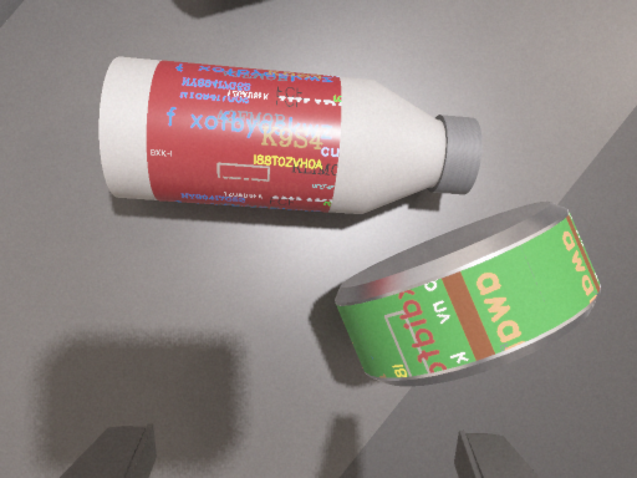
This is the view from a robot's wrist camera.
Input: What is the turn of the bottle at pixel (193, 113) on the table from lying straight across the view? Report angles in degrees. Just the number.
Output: 3
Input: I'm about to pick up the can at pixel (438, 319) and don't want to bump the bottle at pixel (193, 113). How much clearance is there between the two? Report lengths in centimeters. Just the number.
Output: 1.2
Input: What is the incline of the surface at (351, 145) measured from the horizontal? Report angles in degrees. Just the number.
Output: 11
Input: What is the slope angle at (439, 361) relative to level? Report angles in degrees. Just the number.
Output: 35
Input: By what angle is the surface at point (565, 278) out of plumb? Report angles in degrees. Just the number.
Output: 65
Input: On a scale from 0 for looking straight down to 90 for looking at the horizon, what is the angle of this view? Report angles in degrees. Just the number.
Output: 6
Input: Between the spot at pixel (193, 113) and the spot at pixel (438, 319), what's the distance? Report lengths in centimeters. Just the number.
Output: 10.1
